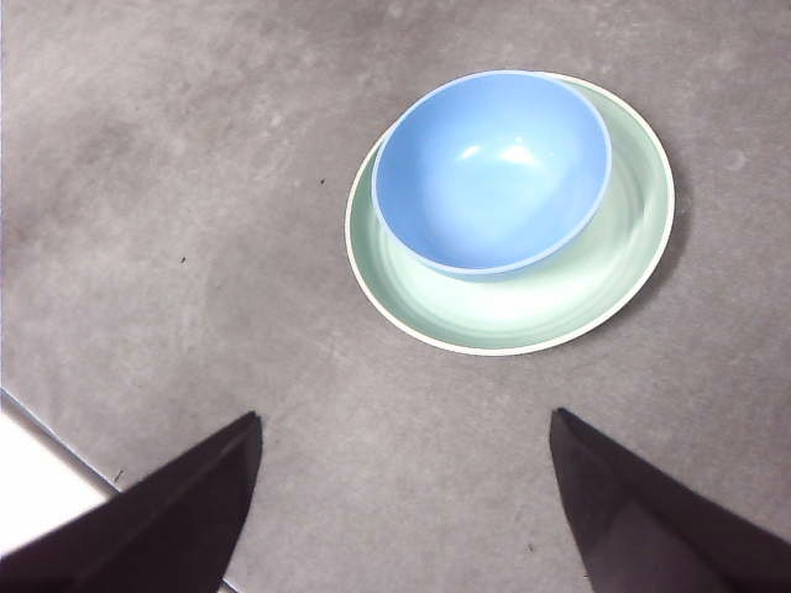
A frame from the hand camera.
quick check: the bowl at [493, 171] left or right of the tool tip right
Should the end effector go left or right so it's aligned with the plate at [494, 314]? right
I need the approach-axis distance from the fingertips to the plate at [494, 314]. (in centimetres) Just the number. 20.9
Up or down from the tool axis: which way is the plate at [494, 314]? down
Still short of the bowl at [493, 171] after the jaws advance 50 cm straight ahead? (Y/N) N
